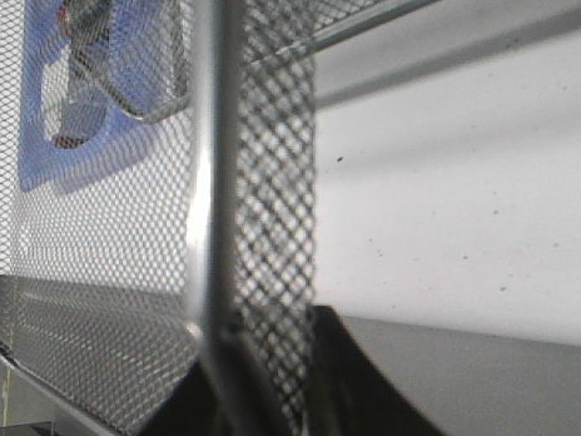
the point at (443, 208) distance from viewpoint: 20.5 cm.
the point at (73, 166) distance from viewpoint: 25.3 cm.
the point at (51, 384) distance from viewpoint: 23.1 cm.
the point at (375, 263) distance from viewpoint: 22.8 cm.
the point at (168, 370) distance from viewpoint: 18.6 cm.
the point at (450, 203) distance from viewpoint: 20.3 cm.
